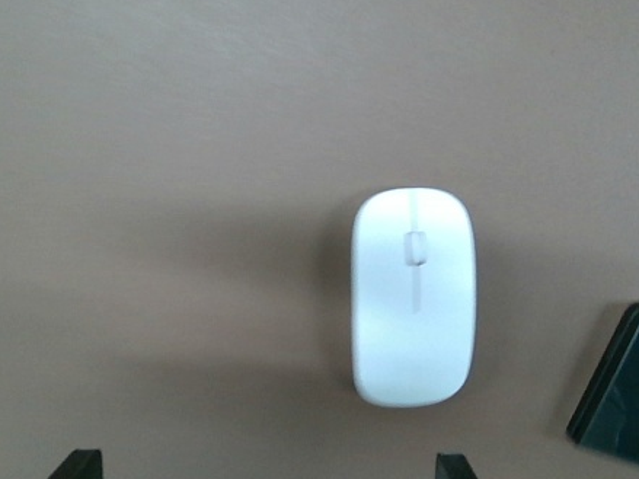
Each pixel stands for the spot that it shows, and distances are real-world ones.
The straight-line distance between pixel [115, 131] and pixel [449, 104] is 162 mm.
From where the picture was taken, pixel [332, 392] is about 306 mm away.
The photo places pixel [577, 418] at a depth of 311 mm.
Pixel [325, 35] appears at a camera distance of 268 mm.
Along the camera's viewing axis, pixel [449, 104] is 276 mm out.
